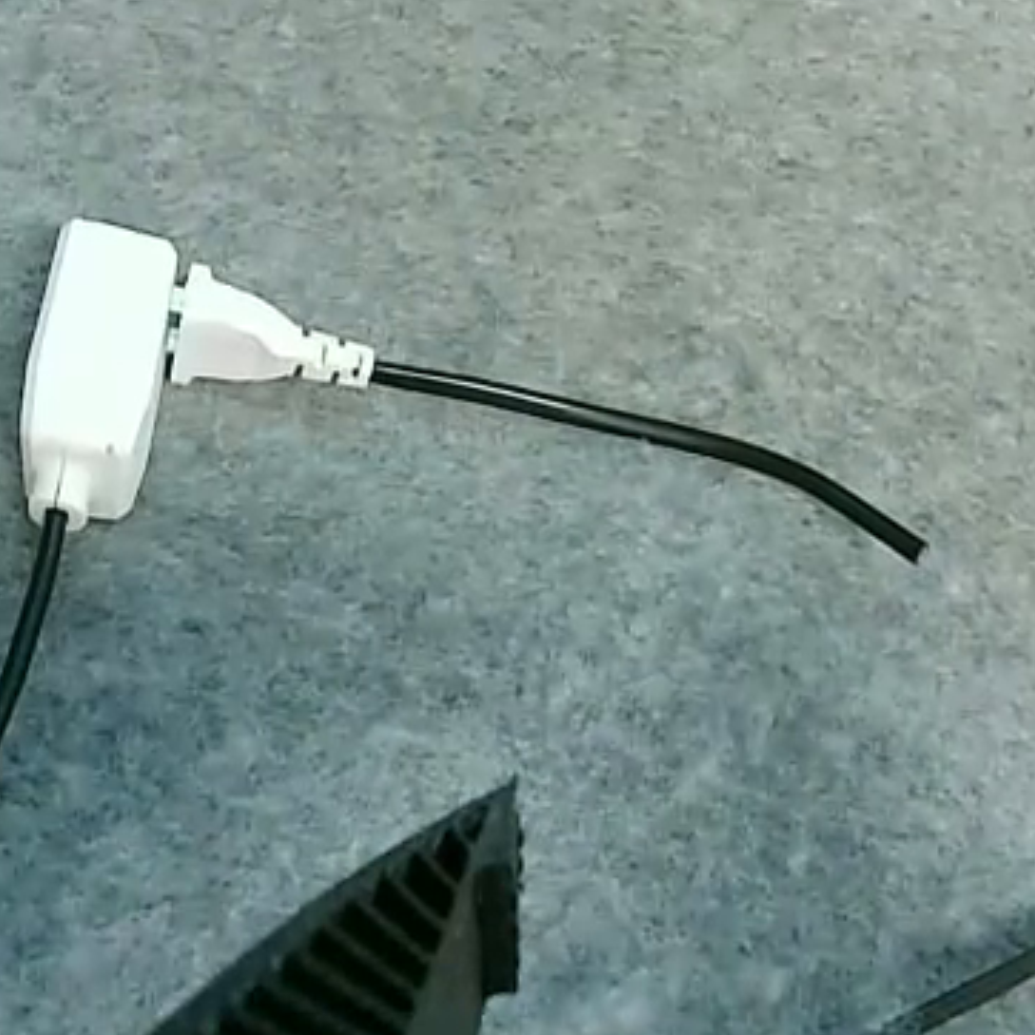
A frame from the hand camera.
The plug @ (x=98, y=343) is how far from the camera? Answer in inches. about 11.4 in
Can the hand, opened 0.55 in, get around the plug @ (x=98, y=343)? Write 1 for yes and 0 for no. 0
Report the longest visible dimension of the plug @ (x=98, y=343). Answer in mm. about 72 mm
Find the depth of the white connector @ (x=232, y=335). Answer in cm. about 30.9 cm
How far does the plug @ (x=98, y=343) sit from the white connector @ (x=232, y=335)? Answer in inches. about 1.3 in
